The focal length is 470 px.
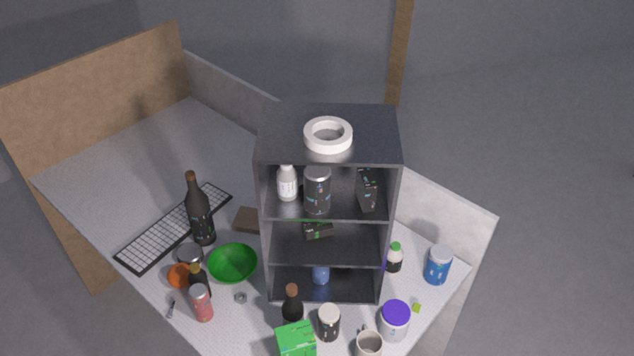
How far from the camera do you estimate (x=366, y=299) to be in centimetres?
141.8

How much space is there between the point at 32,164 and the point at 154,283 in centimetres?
77.1

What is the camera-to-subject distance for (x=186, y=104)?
7.149 feet

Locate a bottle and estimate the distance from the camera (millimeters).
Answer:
(286, 183), 1153 millimeters

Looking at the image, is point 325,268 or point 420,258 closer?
point 325,268

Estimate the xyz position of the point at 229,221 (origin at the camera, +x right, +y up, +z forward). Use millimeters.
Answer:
(-309, -154, 1656)

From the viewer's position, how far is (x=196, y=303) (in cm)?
129.2

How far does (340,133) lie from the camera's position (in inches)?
43.40

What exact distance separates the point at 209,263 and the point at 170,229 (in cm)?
22.7

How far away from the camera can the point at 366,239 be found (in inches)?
53.05

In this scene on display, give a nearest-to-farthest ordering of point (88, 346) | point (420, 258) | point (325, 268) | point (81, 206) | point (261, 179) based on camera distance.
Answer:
1. point (261, 179)
2. point (325, 268)
3. point (420, 258)
4. point (81, 206)
5. point (88, 346)

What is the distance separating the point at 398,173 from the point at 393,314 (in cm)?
45.1

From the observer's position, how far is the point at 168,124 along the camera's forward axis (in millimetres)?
2063

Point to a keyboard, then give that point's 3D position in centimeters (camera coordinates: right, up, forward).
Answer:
(165,234), at (-51.5, -19.3, 158.9)

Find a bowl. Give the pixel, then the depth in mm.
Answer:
[232, 263], 1520 mm

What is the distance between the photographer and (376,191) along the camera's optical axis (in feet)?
3.691

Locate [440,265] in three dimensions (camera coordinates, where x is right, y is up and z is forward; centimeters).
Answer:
(36.6, -25.9, 139.1)

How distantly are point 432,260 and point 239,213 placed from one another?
67.7 cm

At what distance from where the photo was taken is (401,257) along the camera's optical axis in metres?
1.441

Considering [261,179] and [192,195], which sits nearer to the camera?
[261,179]
